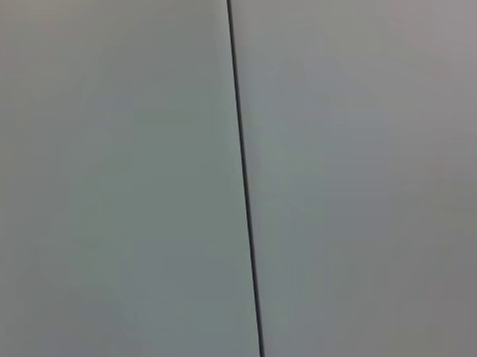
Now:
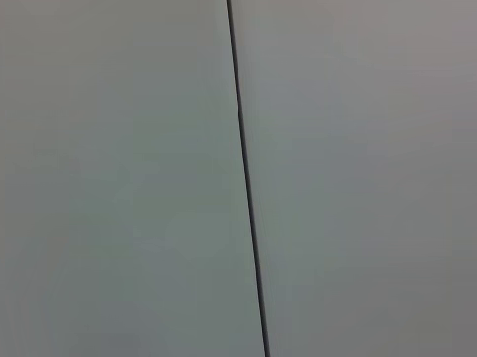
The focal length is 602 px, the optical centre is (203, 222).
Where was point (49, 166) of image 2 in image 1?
[63, 239]
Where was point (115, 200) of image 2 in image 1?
[124, 272]
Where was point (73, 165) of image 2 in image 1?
[86, 238]
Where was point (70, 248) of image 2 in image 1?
[80, 318]
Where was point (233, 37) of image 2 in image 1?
[239, 118]
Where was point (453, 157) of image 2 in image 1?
[447, 236]
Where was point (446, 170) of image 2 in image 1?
[441, 248]
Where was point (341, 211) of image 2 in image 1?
[341, 286]
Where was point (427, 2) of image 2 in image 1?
[421, 90]
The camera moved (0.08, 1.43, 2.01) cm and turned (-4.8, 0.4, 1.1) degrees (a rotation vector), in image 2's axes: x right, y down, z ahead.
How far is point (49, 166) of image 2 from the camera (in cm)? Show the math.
Same point in image 1: (63, 239)
Lens distortion: small
Without the rotation = (63, 239) rotated by (4.8, -0.4, -1.1) degrees = (58, 191)
Shift in y = 191 - 166 = 25 px
Pixels from centre = 191 - 222 = -31 px
Depth = (focal length * move down - pixels from centre * move ahead) / shift = (602 * 1.43 - (-31) * 2.01) / 25 = (860.86 - (-62.31)) / 25 = 923.17 / 25 = 36.9 cm
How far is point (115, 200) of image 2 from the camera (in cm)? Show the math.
Same point in image 1: (124, 272)
Lens distortion: small
Without the rotation = (124, 272) rotated by (4.8, -0.4, -1.1) degrees = (120, 223)
Shift in y = 223 - 200 = 23 px
Pixels from centre = 223 - 222 = 1 px
Depth = (focal length * move down - pixels from centre * move ahead) / shift = (602 * 1.43 - 1 * 2.01) / 23 = (860.86 - 2.01) / 23 = 858.85 / 23 = 37.3 cm
